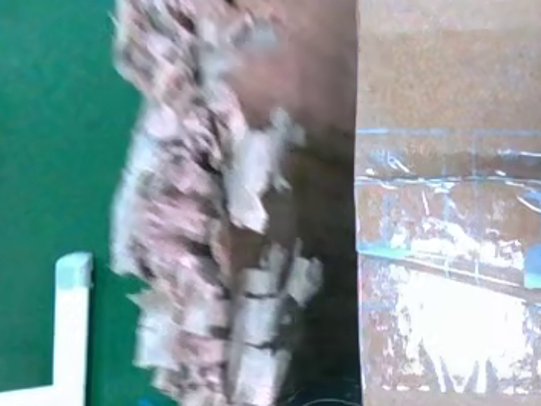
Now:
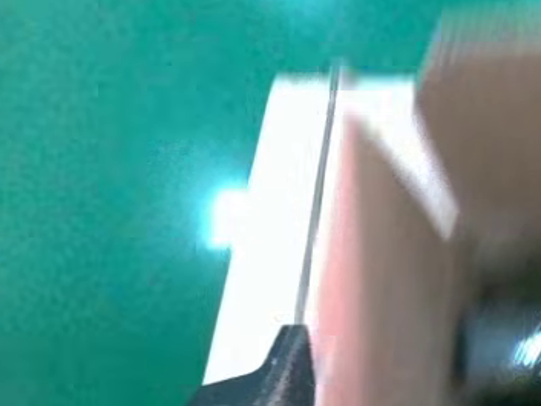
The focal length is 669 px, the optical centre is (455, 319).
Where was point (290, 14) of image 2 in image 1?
out of view
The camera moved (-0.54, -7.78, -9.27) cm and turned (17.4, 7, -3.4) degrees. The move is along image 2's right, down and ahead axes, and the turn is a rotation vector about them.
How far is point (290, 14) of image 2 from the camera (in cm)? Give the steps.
Same point in image 1: out of view, so can't triangulate
Depth by eye ≈ 47.1 cm
